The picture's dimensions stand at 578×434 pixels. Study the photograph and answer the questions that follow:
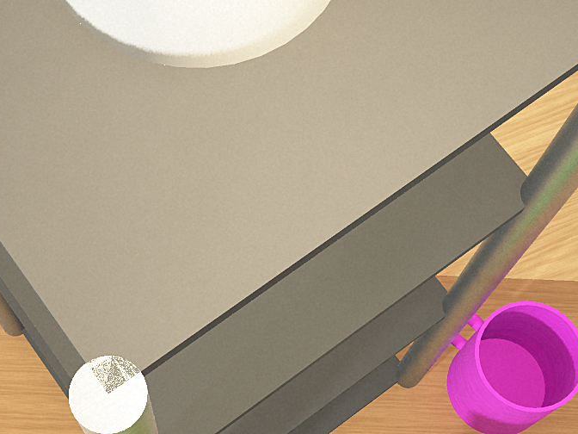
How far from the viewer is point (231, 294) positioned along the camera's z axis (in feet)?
1.14

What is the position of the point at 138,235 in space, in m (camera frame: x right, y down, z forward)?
(-0.044, 0.005, 0.350)

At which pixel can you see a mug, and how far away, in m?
(516,368), 0.989 m

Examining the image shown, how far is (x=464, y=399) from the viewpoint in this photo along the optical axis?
0.94 meters

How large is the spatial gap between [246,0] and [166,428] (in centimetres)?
25.9

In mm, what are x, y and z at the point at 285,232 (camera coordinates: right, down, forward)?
(-1, 4, 353)

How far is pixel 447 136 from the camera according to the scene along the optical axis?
367 mm

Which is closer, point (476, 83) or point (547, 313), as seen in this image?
point (476, 83)

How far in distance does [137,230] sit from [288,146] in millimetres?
52

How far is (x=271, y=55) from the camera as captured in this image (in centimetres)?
37.2

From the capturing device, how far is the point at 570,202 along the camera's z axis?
41.15 inches

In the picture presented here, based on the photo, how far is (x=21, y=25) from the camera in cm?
37.0

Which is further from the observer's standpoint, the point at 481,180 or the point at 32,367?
the point at 32,367

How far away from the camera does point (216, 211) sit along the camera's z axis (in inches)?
13.94

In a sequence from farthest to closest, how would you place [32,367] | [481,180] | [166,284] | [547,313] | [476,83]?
[32,367], [547,313], [481,180], [476,83], [166,284]

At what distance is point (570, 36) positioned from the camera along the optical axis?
38.1 cm

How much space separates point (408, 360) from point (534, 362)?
134 mm

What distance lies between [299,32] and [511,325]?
623mm
